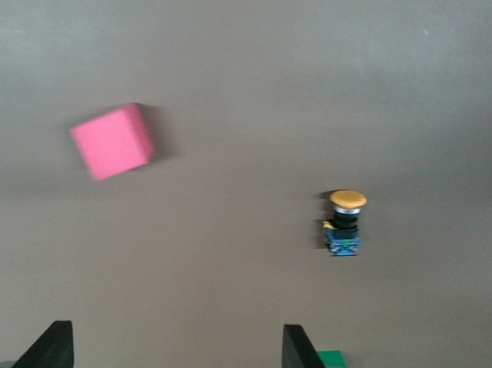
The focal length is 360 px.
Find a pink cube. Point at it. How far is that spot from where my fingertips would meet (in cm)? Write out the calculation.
Where the fingertips would meet: pixel (178, 344), depth ≈ 16.4 cm
Pink cube: pixel (112, 141), depth ≈ 36.4 cm
Ahead = object depth − fingertip depth = 36.4 − 16.4 = 20.0 cm
Right of the fingertips ≈ -8.0 cm
Down from the fingertips ≈ -13.2 cm
Distance = √(ahead² + right² + down²) = √(20.0² + (-8.0)² + (-13.2)²) = 25.3 cm
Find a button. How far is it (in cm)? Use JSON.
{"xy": [345, 224], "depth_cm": 43.2}
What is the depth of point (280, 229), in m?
0.468
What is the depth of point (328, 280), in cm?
49.7
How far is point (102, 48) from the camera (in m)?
0.385
